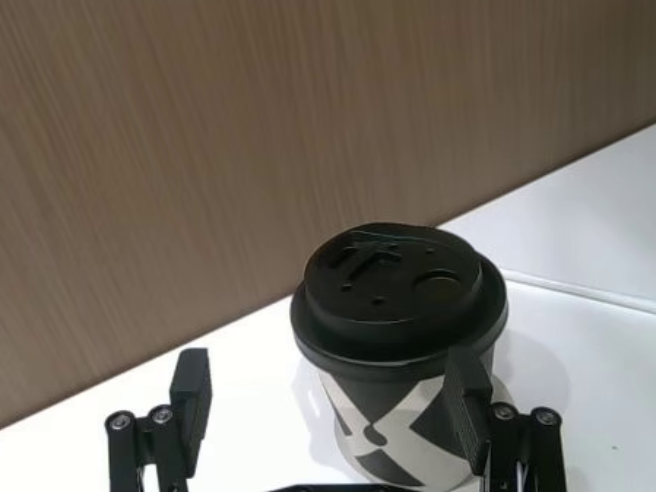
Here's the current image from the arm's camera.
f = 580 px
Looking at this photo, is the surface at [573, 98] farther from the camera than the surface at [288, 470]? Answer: yep
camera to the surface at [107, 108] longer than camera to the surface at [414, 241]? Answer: yep
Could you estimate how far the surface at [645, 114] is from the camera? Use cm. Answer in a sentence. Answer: I'd estimate 58 cm.
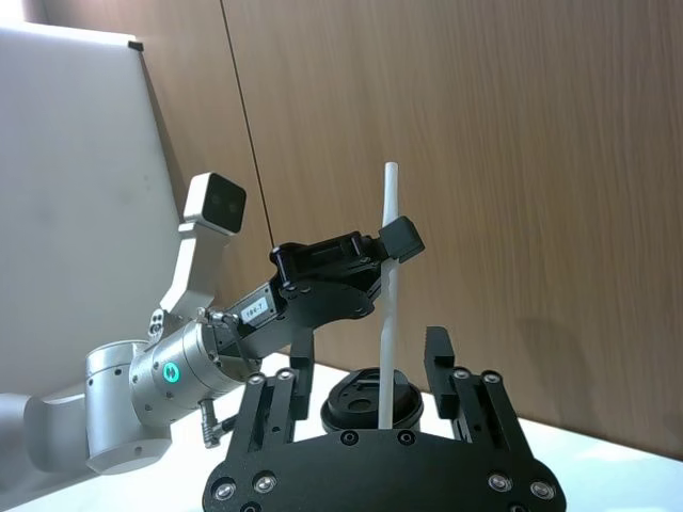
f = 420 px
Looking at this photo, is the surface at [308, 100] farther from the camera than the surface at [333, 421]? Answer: yep
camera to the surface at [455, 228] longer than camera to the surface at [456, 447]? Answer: yep
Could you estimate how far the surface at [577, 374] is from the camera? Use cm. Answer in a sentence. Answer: I'd estimate 40 cm.
